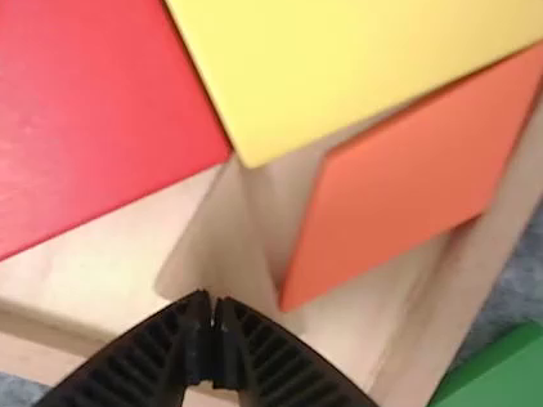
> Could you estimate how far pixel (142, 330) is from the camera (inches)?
Its depth is about 4.2 in.
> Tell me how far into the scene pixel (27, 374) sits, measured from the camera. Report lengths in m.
Close to 0.128 m.
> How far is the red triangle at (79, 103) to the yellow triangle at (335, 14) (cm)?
About 5.1 cm, straight-line.
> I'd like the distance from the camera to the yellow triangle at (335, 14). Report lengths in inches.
It's about 4.3 in away.
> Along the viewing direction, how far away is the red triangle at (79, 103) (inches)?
Approximately 4.3 in.
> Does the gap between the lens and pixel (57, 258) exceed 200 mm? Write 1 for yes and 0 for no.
0
